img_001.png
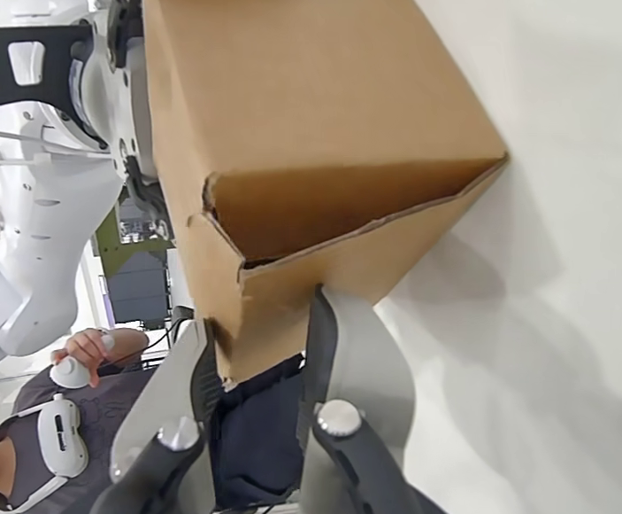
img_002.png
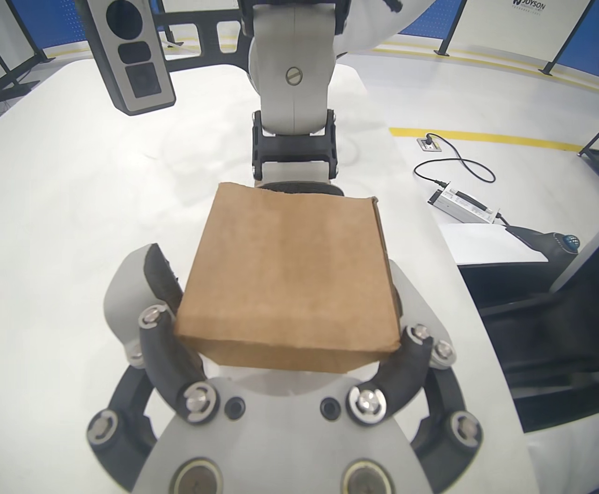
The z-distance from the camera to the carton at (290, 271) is 9.3 centimetres.
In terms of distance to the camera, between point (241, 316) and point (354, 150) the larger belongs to point (354, 150).
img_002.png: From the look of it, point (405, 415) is 13.2 centimetres from the camera.
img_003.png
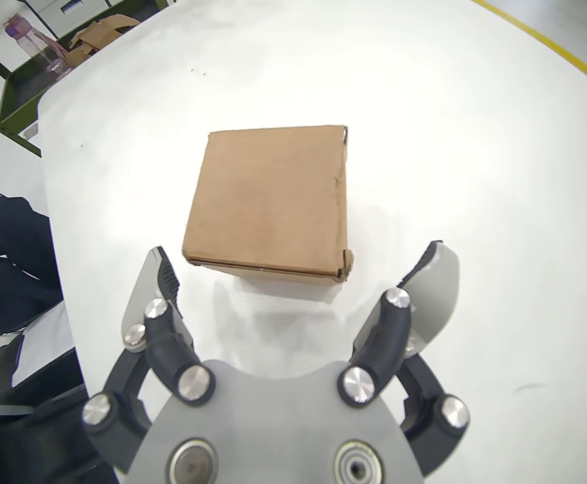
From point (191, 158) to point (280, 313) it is 18.9 centimetres.
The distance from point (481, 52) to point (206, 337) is 41.1 centimetres.
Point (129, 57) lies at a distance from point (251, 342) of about 45.2 centimetres.
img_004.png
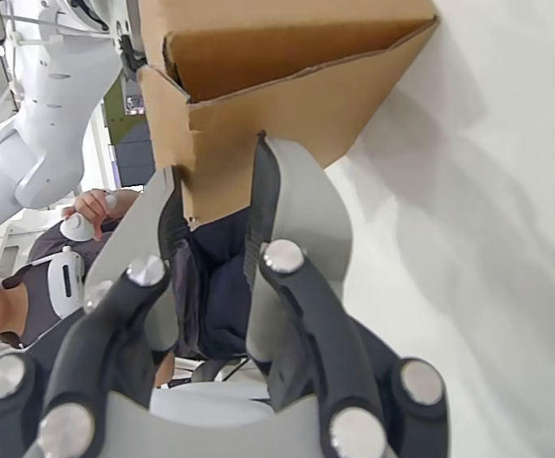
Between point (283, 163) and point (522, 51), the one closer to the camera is point (522, 51).
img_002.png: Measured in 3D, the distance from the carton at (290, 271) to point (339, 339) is 3.2 centimetres.
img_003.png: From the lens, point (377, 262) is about 17.4 centimetres away.
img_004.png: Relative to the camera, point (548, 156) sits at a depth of 8.4 centimetres.
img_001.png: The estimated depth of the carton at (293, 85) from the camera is 10.5 centimetres.
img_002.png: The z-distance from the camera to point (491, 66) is 218.8 centimetres.
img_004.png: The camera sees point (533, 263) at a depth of 9.4 centimetres.
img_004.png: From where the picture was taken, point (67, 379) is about 6.3 centimetres away.
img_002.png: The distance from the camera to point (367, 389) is 6.1 centimetres.
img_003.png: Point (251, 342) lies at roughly 17.3 centimetres from the camera.
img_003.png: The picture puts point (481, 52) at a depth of 21.5 centimetres.
